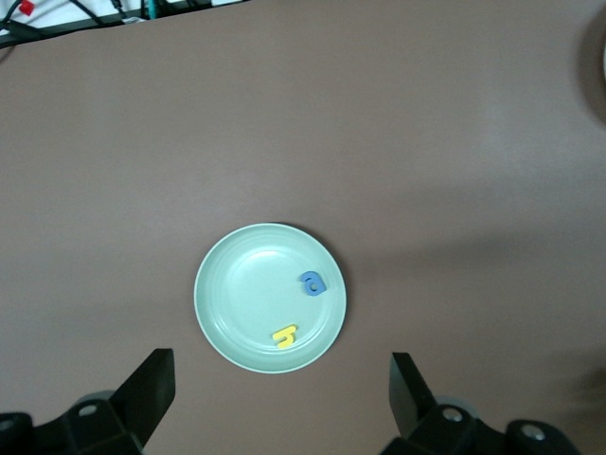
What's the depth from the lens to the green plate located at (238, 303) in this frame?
About 0.504 m.
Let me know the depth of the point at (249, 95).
About 0.484 m.
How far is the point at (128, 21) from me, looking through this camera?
About 0.490 m.
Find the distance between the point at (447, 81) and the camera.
About 0.463 m.
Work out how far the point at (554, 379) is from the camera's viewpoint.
About 0.484 m.
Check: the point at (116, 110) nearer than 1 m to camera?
Yes.
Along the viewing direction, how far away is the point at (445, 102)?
About 0.465 m.
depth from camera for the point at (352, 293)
About 0.495 m.
